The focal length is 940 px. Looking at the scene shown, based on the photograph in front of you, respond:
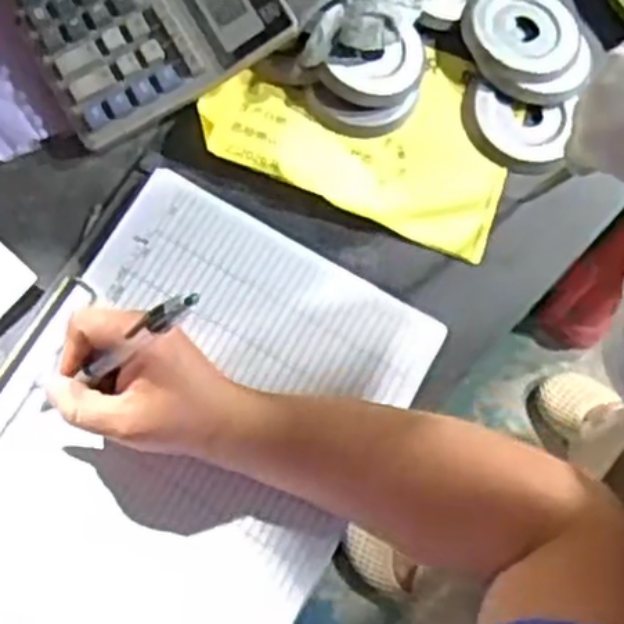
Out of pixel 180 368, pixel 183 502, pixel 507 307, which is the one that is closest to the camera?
pixel 180 368

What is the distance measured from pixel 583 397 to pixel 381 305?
2.850 feet

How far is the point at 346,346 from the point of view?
1.943 feet

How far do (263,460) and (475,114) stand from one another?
29.6 centimetres

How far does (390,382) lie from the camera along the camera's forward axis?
0.592 meters

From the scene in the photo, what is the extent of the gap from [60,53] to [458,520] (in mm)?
390

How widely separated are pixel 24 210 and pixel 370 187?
0.760ft

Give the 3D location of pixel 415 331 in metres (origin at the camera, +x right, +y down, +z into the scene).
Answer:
(0.064, 0.011, 0.599)

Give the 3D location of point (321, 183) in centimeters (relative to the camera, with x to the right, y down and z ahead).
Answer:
(0.6, -8.6, 62.0)

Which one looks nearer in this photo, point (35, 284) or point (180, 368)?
point (180, 368)

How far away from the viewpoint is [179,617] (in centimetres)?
54.5

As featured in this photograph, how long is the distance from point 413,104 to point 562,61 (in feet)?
0.364

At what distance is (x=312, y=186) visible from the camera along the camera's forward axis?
61.9cm

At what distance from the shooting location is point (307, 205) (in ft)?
2.026

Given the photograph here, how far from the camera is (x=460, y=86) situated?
66.2 cm

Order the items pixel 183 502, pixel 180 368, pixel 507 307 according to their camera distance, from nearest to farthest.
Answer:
pixel 180 368, pixel 183 502, pixel 507 307

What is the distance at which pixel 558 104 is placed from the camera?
2.158 ft

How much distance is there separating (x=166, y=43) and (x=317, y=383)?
0.808ft

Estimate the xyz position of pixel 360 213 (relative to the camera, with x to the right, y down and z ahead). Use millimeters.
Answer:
(32, -66, 626)

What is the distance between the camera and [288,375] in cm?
58.4

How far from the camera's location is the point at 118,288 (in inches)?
23.13

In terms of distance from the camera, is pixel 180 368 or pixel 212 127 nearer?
pixel 180 368

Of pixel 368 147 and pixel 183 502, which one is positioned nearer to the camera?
pixel 183 502
